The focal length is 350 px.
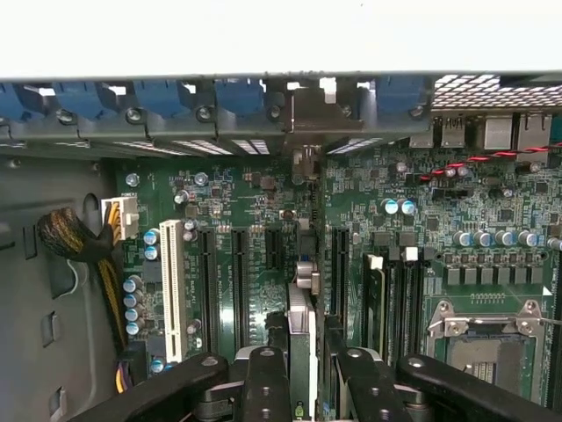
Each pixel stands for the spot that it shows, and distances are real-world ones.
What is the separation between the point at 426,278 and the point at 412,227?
34 mm

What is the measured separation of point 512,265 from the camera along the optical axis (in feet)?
0.704

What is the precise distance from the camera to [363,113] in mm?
99

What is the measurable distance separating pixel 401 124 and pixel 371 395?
0.072m

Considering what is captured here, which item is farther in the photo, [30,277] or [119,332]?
[119,332]

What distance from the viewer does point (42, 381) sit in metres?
0.153

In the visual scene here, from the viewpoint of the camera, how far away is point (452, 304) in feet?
0.713

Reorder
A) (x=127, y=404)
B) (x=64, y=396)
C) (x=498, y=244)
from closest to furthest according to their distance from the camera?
(x=127, y=404) → (x=64, y=396) → (x=498, y=244)

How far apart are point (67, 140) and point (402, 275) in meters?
0.187

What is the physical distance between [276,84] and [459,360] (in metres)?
0.214

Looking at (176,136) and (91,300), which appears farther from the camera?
(91,300)

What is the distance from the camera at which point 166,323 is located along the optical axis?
0.204m

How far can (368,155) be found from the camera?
0.208 meters

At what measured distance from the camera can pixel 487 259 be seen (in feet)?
0.704

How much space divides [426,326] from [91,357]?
0.659 ft

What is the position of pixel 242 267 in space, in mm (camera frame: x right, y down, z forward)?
(-23, 32, 213)

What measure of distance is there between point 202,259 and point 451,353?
16.9 centimetres

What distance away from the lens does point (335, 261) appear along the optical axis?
211 mm

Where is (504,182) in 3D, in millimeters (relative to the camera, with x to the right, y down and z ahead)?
(137, -20, 210)

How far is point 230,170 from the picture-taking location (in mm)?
208

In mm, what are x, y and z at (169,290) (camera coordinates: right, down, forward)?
(-65, 44, 203)

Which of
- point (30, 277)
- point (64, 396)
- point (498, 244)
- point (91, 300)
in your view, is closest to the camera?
point (30, 277)

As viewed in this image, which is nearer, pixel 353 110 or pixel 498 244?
pixel 353 110
